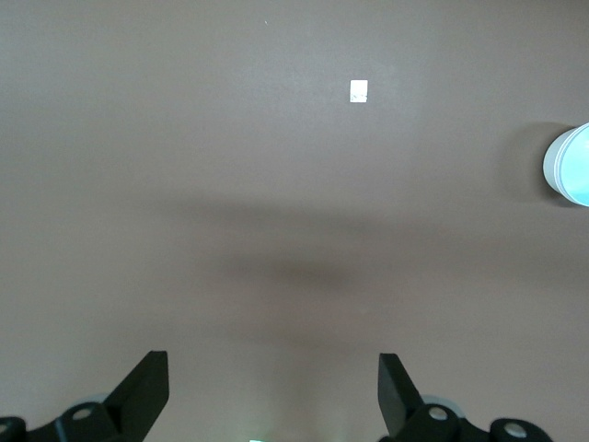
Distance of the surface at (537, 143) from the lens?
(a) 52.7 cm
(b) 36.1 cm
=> a
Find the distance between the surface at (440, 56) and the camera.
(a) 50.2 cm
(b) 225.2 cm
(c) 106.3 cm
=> a
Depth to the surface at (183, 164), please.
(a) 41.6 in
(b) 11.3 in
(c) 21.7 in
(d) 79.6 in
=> c
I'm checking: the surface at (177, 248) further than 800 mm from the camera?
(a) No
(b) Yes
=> a
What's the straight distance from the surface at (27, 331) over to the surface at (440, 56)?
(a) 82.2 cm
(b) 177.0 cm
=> a
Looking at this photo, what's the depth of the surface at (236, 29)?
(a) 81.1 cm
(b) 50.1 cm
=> b
